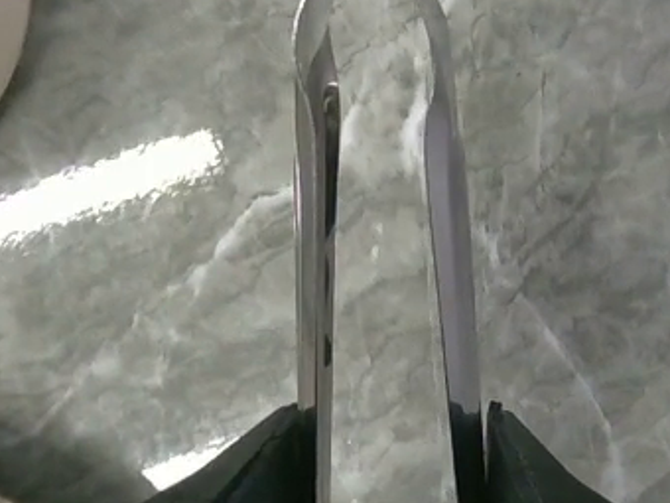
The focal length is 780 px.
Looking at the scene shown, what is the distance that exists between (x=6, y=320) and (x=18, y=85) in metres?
0.060

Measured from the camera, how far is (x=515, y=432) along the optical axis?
12.2 centimetres

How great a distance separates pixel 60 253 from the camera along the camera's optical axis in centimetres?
20.8

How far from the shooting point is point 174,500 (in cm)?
9.7

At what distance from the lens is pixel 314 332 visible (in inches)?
7.86

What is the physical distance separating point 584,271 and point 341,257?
0.201 ft

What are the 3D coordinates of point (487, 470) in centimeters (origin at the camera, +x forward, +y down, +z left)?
(14.1, 4.1, -2.9)

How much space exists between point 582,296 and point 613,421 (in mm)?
35

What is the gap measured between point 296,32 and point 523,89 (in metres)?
0.056

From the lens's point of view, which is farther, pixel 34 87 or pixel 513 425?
pixel 34 87

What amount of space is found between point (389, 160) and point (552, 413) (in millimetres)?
78

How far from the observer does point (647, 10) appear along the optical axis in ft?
0.590

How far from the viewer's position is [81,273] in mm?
207

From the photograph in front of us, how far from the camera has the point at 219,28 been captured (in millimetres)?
194

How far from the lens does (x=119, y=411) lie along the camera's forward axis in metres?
0.212

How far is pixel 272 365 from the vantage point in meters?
0.204

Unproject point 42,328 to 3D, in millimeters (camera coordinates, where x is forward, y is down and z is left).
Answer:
(211, 21, 76)

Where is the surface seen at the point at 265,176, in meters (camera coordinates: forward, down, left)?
(0.198, -0.018, 0.017)

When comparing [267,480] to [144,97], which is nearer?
[267,480]

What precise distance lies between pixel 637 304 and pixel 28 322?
15.8 cm

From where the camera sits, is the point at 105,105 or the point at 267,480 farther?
the point at 105,105
